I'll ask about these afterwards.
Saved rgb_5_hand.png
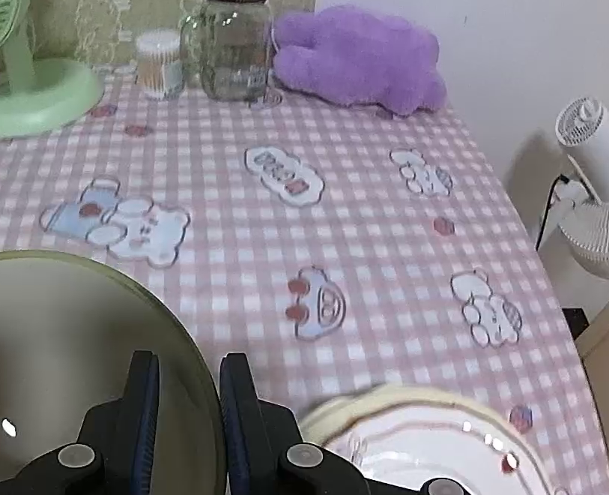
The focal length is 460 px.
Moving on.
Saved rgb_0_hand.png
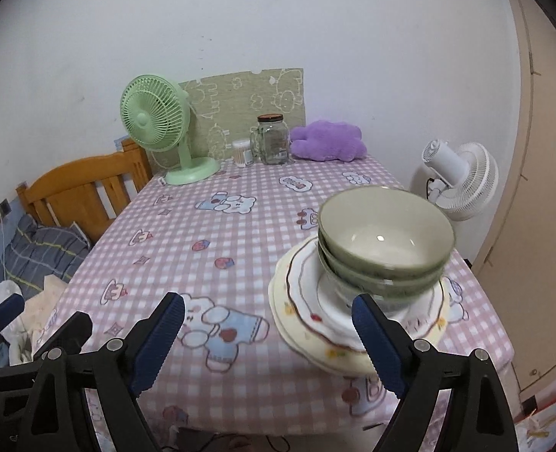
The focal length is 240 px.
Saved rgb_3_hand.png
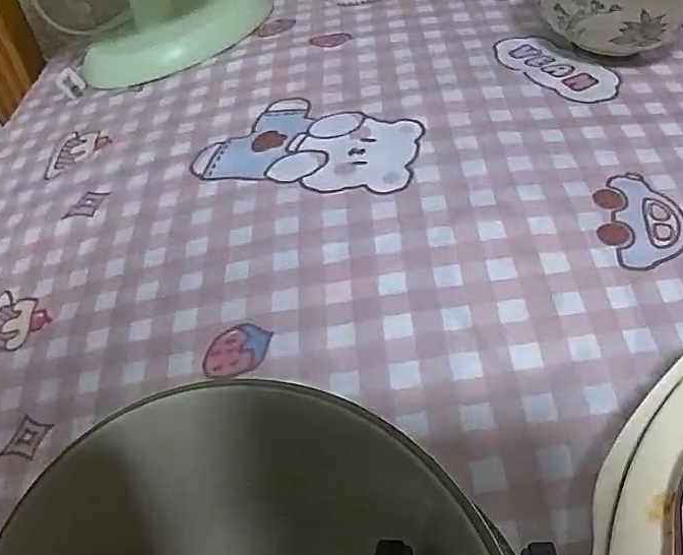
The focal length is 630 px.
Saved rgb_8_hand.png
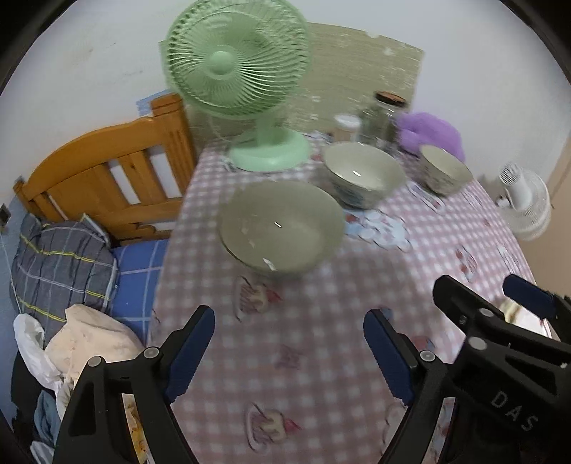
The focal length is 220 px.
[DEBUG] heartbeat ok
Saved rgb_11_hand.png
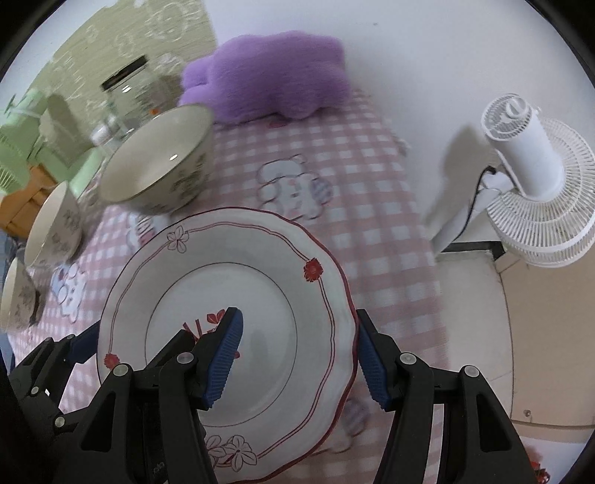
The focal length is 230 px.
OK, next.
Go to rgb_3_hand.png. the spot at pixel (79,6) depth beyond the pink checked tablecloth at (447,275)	320mm
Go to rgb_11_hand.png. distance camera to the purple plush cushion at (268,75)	195mm
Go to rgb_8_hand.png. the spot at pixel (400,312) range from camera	230mm
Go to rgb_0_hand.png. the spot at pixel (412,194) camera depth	220mm
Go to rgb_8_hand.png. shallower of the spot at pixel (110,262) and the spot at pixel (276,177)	the spot at pixel (276,177)
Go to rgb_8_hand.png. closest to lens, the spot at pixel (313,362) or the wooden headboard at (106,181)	the spot at pixel (313,362)
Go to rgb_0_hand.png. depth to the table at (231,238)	394mm
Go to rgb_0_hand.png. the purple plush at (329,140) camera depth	633mm
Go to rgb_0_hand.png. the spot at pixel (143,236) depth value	417mm
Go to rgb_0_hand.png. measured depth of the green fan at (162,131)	486mm
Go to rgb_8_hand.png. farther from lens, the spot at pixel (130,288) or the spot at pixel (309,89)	the spot at pixel (130,288)
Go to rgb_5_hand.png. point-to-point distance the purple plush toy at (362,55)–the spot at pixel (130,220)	338mm
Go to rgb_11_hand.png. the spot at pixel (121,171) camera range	170mm
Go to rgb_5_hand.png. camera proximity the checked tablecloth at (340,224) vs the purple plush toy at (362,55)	the checked tablecloth
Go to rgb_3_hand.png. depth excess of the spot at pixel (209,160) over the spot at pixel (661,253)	108mm
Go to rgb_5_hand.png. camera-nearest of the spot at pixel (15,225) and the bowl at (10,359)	the bowl at (10,359)
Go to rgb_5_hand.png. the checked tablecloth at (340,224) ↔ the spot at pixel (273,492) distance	356mm
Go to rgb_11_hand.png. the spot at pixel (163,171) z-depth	197mm
